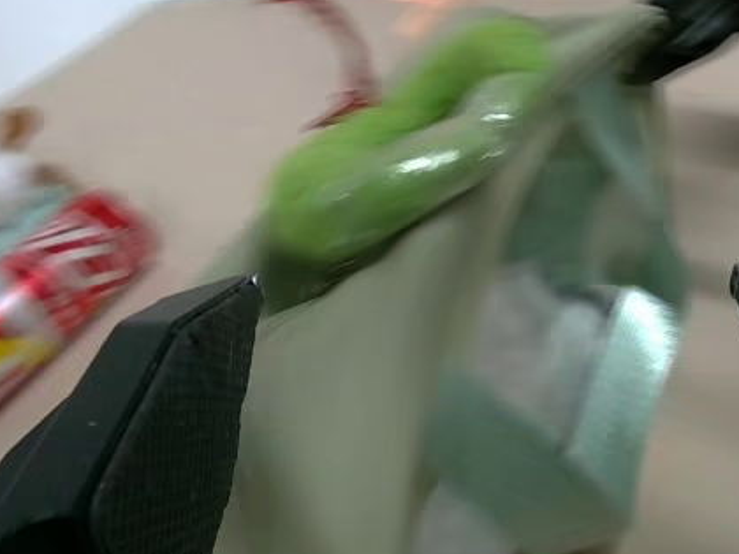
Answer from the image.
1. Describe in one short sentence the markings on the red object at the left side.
It has white stripes on its red surface.
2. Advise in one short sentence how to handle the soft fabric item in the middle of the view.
Grip it by its edge and lift slowly so that nothing inside falls out.
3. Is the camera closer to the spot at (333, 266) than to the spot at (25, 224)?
Yes.
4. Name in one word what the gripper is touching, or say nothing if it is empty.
Bag
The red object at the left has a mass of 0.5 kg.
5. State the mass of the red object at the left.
0.5 kg
